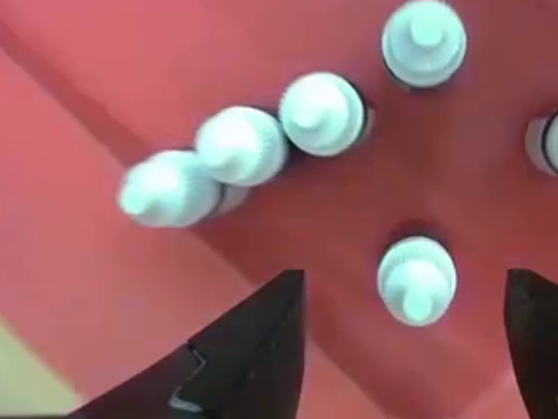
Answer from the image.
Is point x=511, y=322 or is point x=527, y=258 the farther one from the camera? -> point x=527, y=258
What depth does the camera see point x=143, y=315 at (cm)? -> 17.9 cm
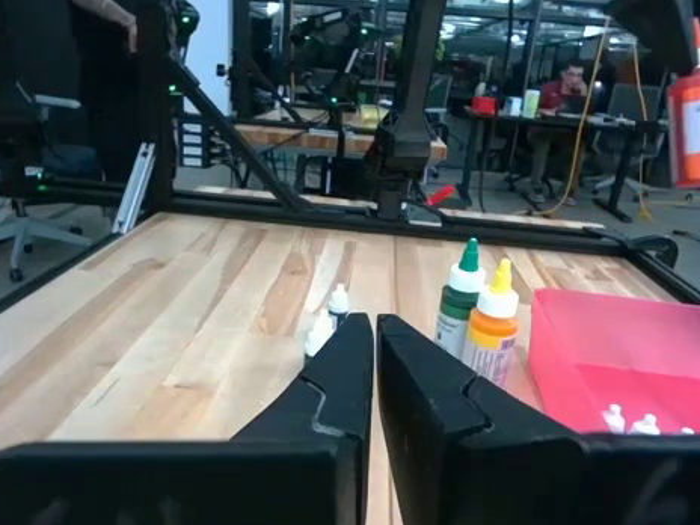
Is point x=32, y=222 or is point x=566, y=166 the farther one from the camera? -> point x=566, y=166
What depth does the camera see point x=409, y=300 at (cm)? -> 55.3 cm
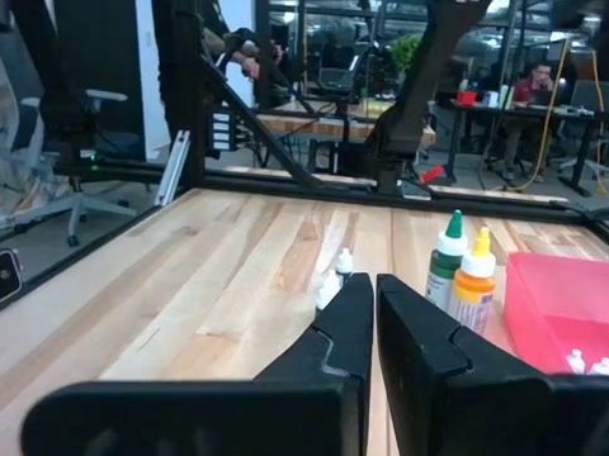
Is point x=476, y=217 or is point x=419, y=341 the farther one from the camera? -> point x=476, y=217
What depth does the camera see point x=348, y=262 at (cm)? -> 45.4 cm
